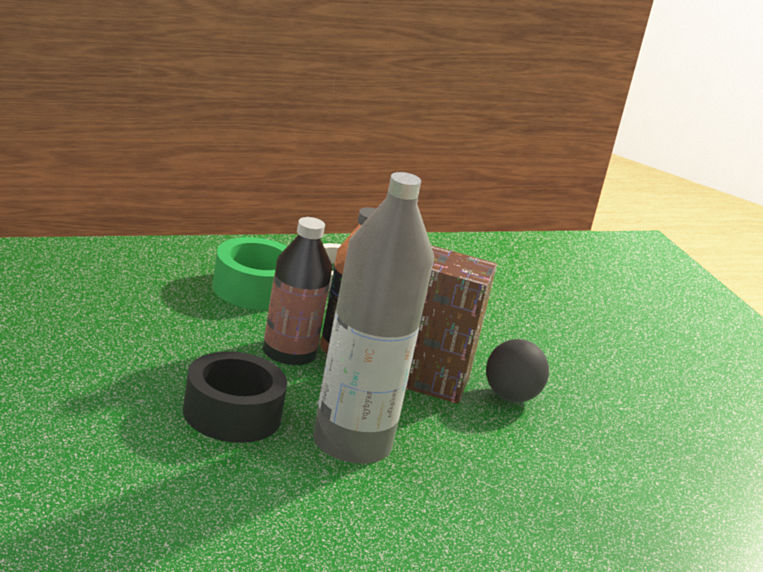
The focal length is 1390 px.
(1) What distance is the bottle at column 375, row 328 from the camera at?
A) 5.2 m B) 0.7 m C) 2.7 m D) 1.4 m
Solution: D
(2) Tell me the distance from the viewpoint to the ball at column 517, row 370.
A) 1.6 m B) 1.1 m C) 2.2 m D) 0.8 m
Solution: A
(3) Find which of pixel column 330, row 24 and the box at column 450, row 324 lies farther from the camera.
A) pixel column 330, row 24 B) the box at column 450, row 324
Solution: A
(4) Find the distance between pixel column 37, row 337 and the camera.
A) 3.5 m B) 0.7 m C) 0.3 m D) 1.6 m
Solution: D
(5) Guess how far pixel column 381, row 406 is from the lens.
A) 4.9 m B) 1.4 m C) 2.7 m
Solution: B
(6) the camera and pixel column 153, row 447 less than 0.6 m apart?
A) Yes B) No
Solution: B
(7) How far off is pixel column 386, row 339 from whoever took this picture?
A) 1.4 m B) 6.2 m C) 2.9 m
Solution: A
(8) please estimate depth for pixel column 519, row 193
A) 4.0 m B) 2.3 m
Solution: B
